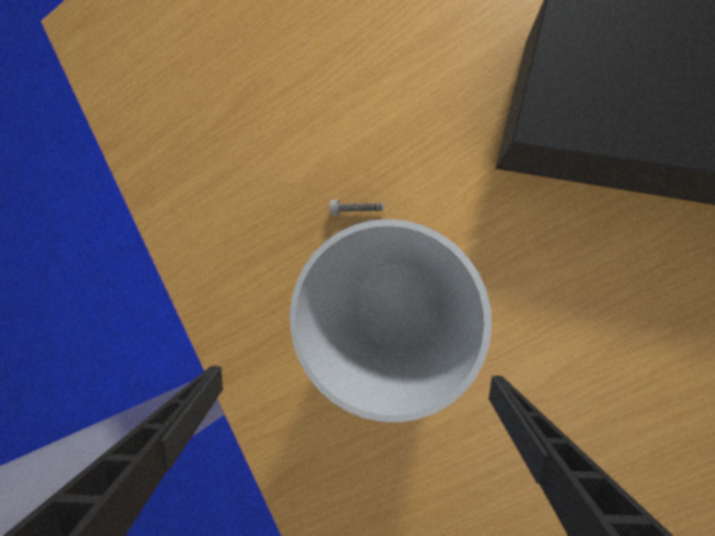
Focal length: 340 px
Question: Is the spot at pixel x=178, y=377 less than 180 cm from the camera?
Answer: yes

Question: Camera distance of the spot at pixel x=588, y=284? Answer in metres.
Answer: 0.209 m

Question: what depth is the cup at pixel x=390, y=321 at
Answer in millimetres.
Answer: 228 mm

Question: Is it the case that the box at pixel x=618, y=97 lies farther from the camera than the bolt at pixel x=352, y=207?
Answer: no

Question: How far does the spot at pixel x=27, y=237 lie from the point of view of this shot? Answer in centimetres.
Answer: 115.7 cm

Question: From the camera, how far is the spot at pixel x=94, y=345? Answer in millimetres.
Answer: 1090 mm

